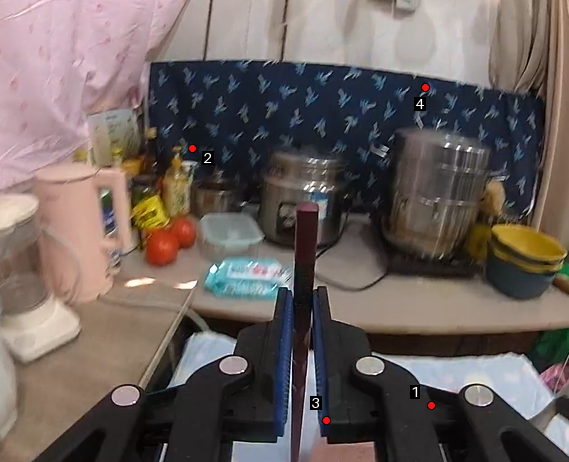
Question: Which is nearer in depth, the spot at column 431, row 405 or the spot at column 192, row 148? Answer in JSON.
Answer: {"estimate": "spot at column 431, row 405"}

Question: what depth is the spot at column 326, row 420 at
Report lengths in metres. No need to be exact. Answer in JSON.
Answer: {"estimate_m": 0.07}

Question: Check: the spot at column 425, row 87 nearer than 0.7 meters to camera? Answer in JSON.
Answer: {"estimate": false}

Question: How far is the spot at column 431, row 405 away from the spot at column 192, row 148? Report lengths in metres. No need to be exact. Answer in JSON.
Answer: {"estimate_m": 1.25}

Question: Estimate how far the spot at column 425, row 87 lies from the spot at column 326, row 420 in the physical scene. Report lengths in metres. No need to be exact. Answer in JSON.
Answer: {"estimate_m": 1.19}

